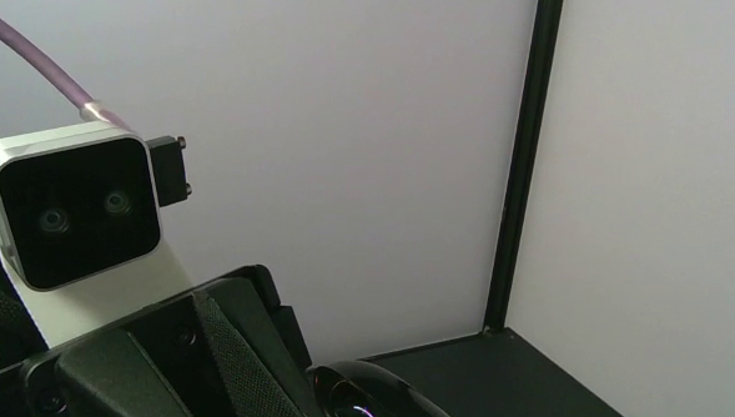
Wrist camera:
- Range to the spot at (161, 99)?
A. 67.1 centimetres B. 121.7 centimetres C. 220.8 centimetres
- A. 67.1 centimetres
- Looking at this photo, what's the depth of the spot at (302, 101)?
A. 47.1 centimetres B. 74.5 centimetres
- B. 74.5 centimetres
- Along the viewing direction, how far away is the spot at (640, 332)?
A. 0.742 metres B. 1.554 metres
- A. 0.742 metres
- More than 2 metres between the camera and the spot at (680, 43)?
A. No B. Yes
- A. No
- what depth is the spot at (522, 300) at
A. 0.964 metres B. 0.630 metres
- A. 0.964 metres
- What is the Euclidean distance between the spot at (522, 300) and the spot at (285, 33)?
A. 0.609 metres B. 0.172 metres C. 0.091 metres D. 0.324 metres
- A. 0.609 metres
